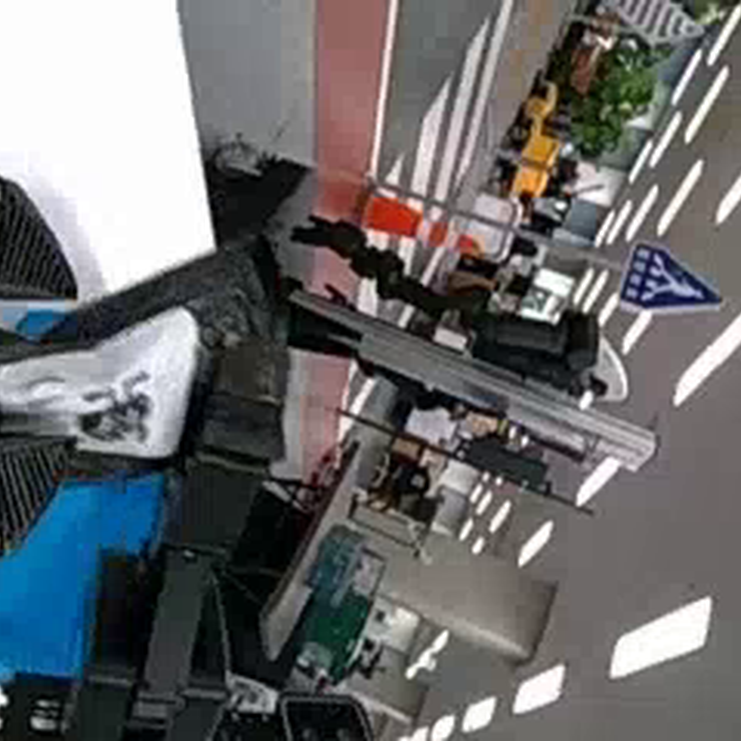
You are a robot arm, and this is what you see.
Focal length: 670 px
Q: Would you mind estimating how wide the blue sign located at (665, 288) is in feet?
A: 1.4ft
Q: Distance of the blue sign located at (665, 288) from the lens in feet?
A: 11.0ft
